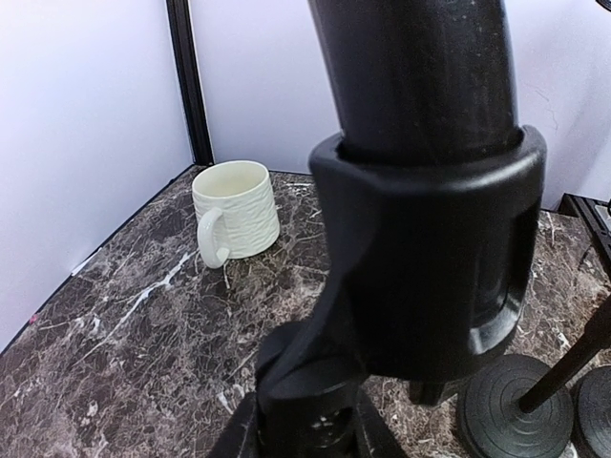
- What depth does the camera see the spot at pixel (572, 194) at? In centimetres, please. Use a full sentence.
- The z-distance from the camera to the spot at pixel (572, 194) is 45.2 centimetres.
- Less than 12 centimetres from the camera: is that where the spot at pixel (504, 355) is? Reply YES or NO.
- NO
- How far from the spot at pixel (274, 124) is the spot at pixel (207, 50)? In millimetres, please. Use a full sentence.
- The distance separating the spot at pixel (207, 50) and the spot at pixel (274, 124) is roughly 196 millimetres.
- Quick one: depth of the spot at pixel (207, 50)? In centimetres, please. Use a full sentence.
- In this image, the depth of the spot at pixel (207, 50) is roughly 53.6 centimetres.
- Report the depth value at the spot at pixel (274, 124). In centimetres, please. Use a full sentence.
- Measured from the camera, the spot at pixel (274, 124) is 59.0 centimetres away.
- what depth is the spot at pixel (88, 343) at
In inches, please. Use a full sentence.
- From where the picture was taken, the spot at pixel (88, 343) is about 11.3 inches away.
